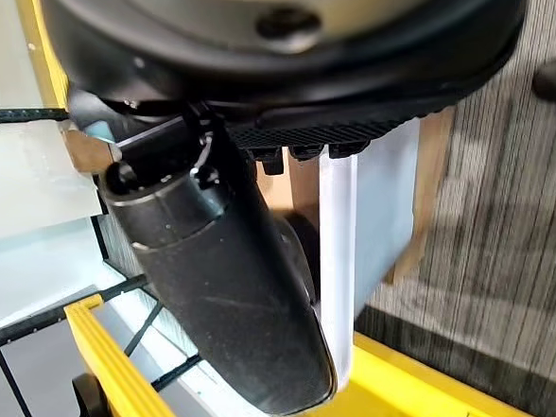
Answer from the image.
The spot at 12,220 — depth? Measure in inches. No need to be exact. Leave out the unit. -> 64
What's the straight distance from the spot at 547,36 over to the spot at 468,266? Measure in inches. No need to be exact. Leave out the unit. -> 17
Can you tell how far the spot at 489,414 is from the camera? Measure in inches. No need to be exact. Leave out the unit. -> 18
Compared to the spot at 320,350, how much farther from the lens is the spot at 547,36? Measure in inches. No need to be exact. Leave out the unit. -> 14
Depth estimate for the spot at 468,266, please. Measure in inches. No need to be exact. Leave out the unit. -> 24
